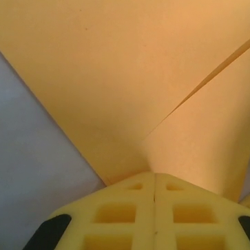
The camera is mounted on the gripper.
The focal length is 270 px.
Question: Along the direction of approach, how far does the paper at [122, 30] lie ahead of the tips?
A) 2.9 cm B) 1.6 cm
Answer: B)

